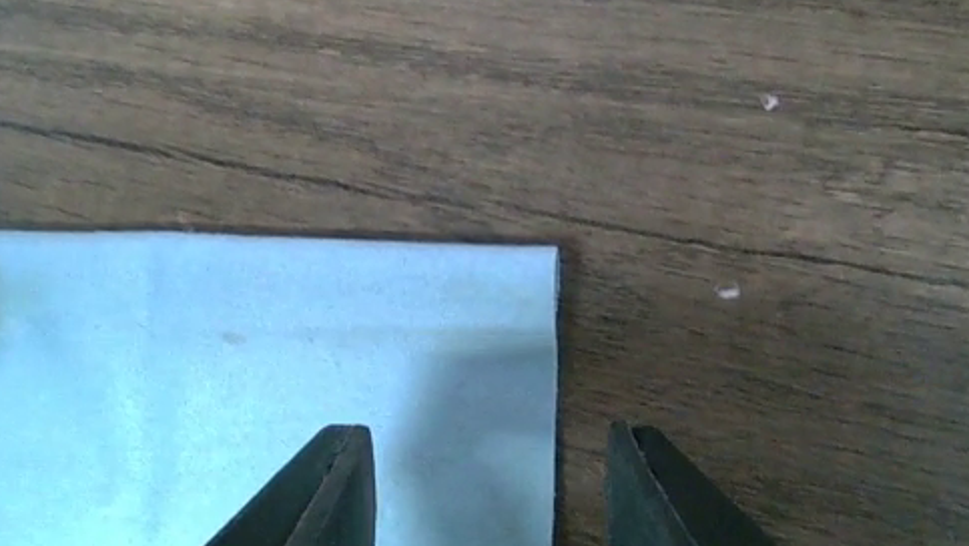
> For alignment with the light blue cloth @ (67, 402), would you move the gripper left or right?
Left.
